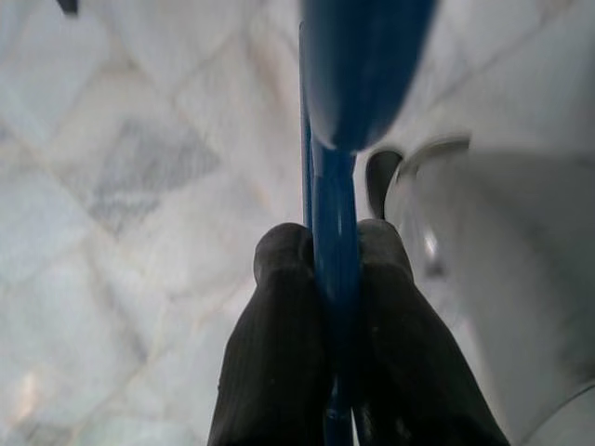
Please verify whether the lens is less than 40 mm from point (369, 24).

No

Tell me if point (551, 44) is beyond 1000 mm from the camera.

No

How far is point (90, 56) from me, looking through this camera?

Maybe 578 mm.

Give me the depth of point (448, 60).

I'd estimate 535 mm.

